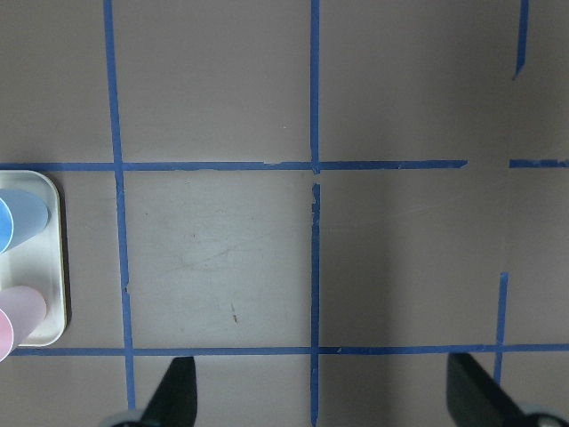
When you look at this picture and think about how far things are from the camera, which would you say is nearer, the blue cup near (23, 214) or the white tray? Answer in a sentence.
Pretty sure it's the blue cup.
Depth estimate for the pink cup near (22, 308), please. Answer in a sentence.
I'd estimate 18.5 inches.
